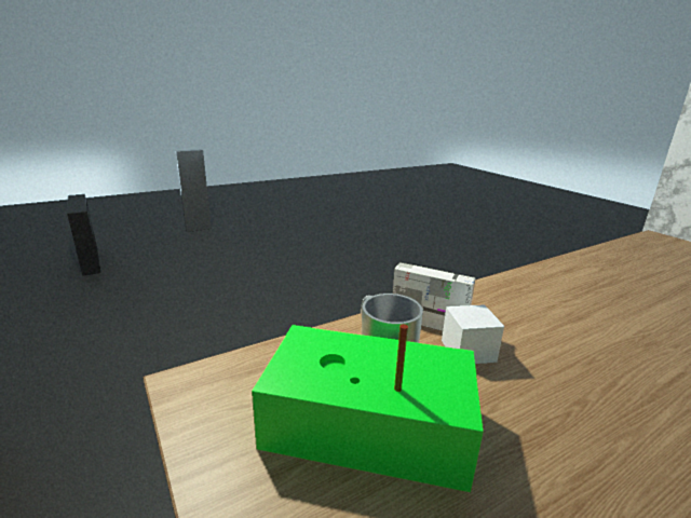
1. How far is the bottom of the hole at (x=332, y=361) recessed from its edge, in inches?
Approximately 0.3 inches.
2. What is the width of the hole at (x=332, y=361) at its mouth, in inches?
Approximately 1.0 inches.
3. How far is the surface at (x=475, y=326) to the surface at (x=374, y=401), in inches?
Approximately 8.2 inches.
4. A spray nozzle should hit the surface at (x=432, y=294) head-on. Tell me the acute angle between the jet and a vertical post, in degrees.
Approximately 90°.
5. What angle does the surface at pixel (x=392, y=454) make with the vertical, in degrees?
Approximately 0°.
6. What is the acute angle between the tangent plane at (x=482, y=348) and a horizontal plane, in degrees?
Approximately 90°.
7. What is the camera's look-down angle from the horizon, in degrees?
Approximately 23°.
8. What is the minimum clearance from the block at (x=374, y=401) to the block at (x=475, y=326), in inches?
Approximately 2.7 inches.
